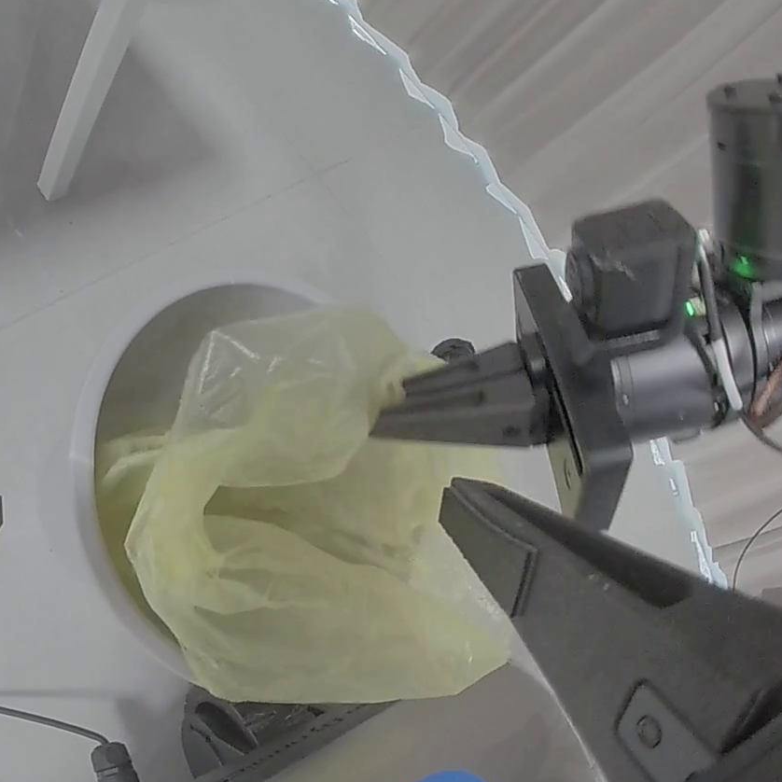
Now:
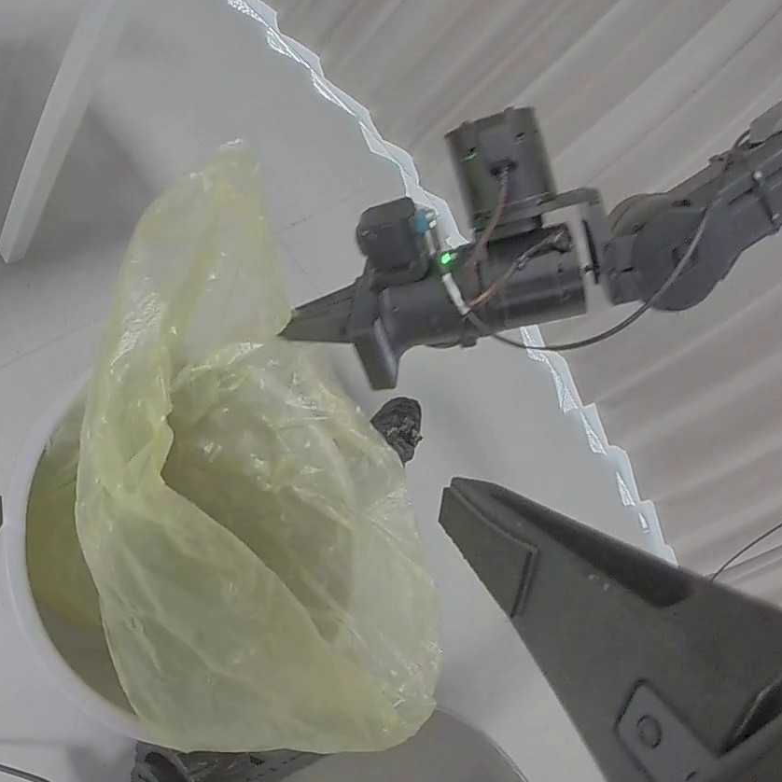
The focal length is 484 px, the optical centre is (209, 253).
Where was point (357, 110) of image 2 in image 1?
[396, 54]
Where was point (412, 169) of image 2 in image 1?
[451, 114]
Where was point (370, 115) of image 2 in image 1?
[408, 58]
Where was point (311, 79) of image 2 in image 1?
[348, 22]
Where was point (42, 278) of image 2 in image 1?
[83, 217]
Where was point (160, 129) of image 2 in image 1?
[198, 68]
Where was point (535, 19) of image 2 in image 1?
out of view
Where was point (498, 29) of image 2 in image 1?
out of view
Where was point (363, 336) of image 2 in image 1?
moved
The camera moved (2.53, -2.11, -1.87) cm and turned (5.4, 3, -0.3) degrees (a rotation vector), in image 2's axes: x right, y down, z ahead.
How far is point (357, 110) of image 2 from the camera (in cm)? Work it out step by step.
In image 1: (396, 54)
Lens distortion: too large to triangulate
Estimated depth ≈ 139.8 cm
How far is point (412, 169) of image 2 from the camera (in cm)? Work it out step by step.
In image 1: (451, 114)
Lens distortion: too large to triangulate
Estimated depth ≈ 134.8 cm
